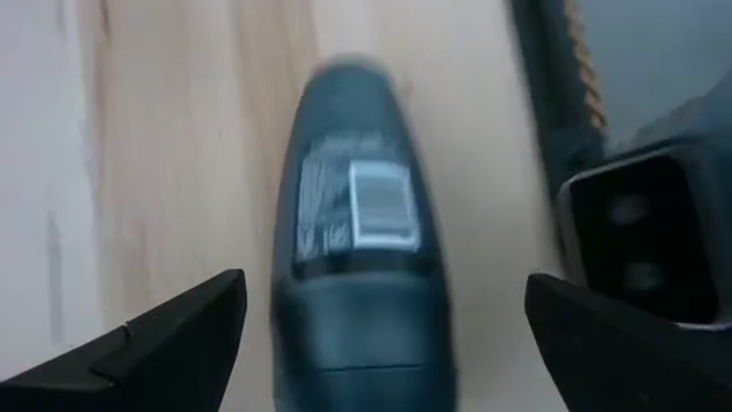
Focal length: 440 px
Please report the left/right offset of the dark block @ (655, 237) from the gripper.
right: 6.8 centimetres
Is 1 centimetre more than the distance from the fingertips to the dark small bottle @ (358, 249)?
no
